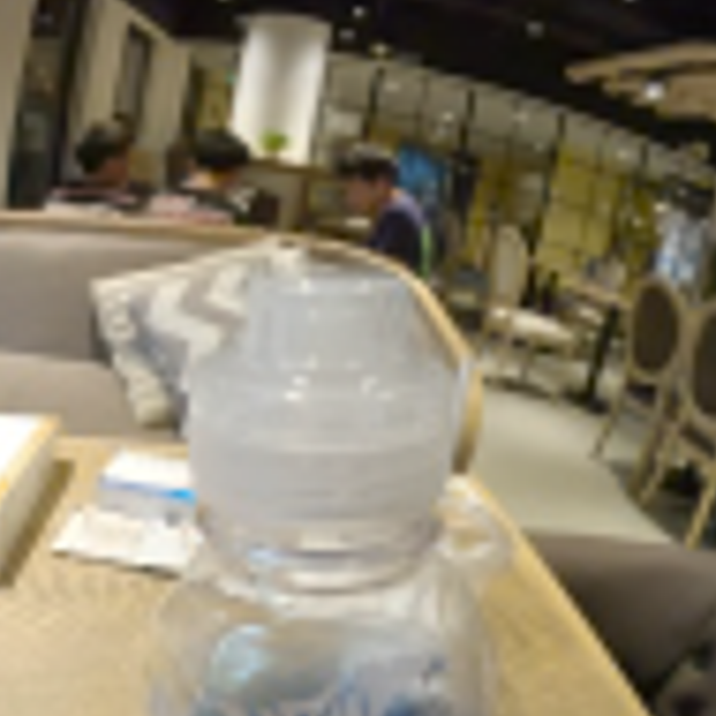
Operator: Tell me the distance from the viewpoint to the surface at (214,79). [metres]
Robot: 6.19 m
Operator: Tell me the distance from the viewpoint to the surface at (418,116). [metres]
Robot: 6.22 m
Operator: How far away from the viewer does the surface at (523,275) sit (metres)?
Robot: 4.03 m
Operator: distance camera the surface at (712,493)
[metres]
Robot: 2.33 m
